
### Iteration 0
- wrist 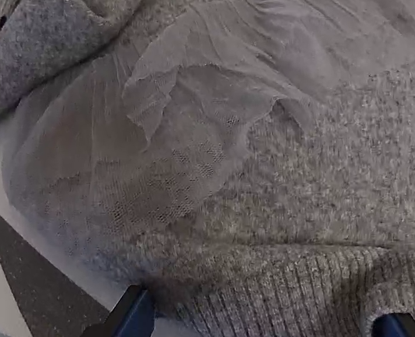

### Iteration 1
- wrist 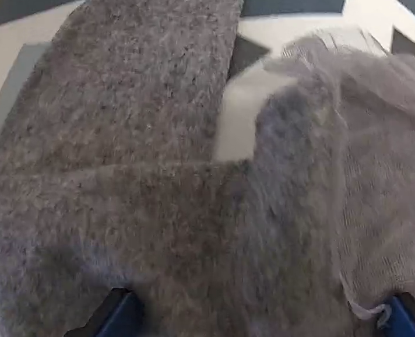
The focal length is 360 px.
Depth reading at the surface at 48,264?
110 mm
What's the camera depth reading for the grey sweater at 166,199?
118 mm
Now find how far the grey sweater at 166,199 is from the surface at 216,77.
61 mm
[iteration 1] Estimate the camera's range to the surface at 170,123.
139 mm
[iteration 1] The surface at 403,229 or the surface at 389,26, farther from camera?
the surface at 389,26
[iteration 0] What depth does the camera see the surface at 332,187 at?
135 mm
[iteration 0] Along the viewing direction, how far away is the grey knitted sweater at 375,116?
150 mm
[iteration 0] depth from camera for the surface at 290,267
115 mm
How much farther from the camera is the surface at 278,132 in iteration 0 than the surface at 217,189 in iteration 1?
26 mm
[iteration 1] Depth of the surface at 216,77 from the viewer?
150 mm
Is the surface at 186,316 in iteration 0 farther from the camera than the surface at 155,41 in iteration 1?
no
